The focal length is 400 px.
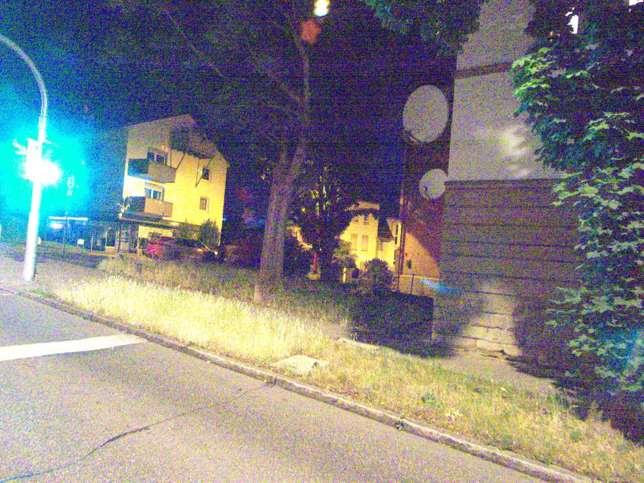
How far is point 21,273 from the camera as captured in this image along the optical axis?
391 inches

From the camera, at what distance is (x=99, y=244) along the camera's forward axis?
30.6 m

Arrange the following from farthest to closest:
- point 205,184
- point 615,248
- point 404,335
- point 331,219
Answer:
point 205,184, point 331,219, point 404,335, point 615,248

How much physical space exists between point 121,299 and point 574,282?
7624 millimetres

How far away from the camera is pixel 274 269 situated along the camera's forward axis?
11.9 metres

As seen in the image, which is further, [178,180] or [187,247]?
[178,180]

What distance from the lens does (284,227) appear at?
39.7ft

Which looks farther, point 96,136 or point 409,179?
point 96,136

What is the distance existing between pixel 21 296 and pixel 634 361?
374 inches

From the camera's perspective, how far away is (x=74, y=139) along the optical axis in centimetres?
3209

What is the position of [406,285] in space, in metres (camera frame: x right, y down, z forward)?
(4.63, 2.33, 22.10)

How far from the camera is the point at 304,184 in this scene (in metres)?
12.5

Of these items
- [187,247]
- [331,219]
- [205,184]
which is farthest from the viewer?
[205,184]

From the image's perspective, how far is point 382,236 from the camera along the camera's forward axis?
43.5m

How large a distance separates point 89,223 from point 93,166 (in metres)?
4.35

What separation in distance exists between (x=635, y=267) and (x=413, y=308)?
7777mm

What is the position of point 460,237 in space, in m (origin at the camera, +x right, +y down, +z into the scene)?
(2.49, -0.07, 7.32)

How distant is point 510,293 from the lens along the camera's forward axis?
6879 millimetres

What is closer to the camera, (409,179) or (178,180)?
(409,179)

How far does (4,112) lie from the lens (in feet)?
74.2

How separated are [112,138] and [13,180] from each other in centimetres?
1543

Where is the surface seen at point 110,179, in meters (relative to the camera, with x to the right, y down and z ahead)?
(-16.08, -4.55, 29.39)

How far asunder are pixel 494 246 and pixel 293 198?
21.7ft
